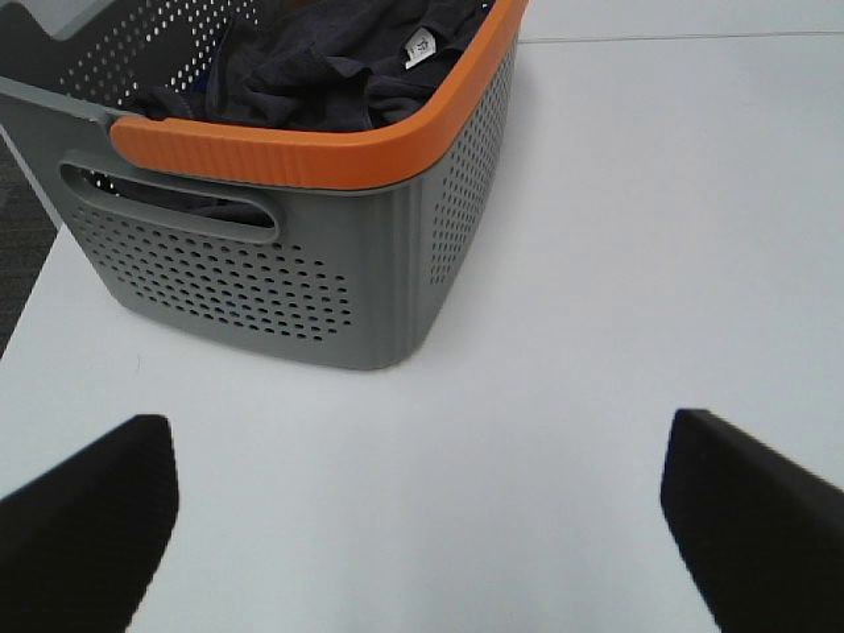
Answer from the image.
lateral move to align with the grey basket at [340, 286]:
left: 40 mm
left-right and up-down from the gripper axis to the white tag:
right: 6 mm, then up: 67 mm
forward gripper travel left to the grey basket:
231 mm
